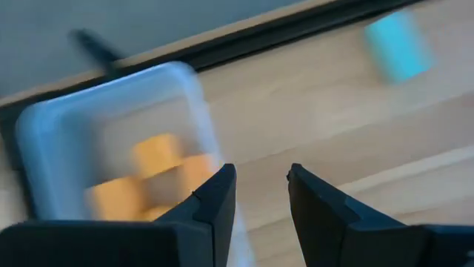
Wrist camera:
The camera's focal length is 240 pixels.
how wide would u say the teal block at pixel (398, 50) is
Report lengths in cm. 5.3
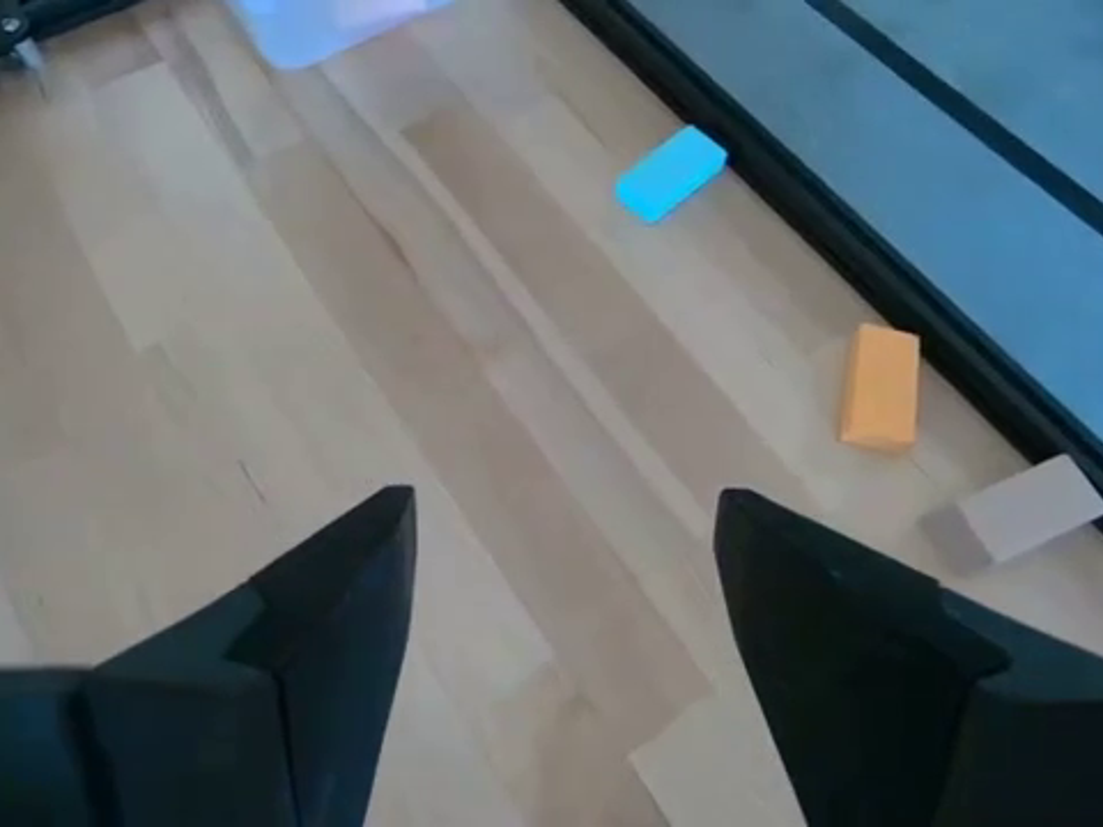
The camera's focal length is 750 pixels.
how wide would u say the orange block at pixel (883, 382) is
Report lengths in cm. 3.3
